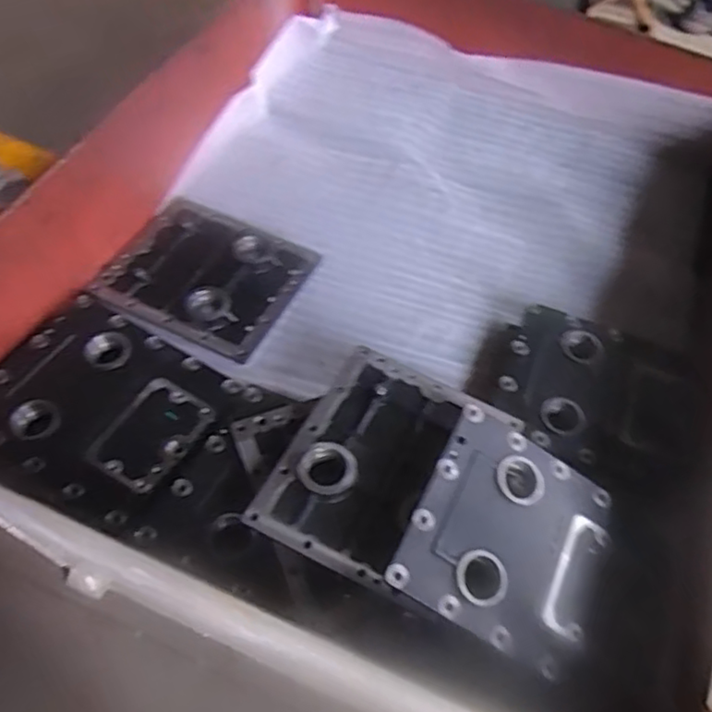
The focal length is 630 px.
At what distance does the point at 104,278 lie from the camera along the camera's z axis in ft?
2.949

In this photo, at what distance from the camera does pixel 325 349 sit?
0.837m

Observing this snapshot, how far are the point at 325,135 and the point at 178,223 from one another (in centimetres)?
29.4

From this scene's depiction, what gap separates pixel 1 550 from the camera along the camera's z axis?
1199 mm

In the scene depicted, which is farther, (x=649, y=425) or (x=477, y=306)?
(x=477, y=306)

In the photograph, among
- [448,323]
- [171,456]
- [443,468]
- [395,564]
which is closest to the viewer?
[395,564]

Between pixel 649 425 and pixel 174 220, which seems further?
pixel 174 220

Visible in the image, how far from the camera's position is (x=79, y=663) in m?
1.124

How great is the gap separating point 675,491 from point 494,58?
2.653 feet

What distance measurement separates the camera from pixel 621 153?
3.537 ft

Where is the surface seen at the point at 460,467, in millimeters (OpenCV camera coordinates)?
(108, 116, 622)

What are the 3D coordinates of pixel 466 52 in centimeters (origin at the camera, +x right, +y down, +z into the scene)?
(20.0, -52.2, 114.7)

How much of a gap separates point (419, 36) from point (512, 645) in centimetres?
101.4

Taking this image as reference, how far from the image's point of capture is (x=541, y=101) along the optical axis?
3.711 feet

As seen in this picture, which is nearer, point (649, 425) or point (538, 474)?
point (538, 474)

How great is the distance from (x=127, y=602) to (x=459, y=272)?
2.807ft

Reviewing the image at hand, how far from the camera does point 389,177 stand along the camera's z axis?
1039 mm

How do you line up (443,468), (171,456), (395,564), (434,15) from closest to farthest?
1. (395,564)
2. (443,468)
3. (171,456)
4. (434,15)

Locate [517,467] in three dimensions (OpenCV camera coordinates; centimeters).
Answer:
(17.1, 11.9, 63.7)

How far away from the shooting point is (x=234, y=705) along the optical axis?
3.524 ft

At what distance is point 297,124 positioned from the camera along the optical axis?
108.7cm

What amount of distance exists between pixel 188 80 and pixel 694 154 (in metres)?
0.783

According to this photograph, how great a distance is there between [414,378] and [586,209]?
496 millimetres
